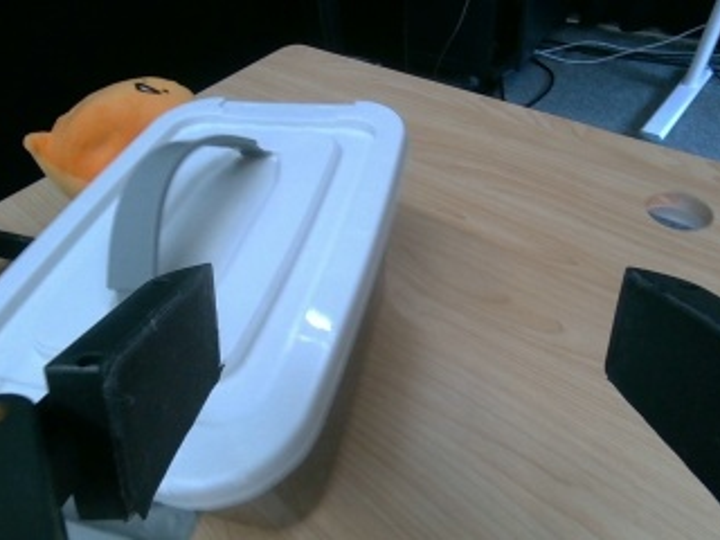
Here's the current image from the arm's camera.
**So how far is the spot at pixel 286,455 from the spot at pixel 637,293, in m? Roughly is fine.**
0.12 m

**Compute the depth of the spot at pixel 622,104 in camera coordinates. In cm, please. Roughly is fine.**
164 cm

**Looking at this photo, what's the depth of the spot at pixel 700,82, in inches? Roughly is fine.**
64 in

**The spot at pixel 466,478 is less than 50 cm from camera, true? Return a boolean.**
true

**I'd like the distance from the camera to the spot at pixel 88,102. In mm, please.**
410 mm

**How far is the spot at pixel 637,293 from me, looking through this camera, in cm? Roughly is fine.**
9 cm

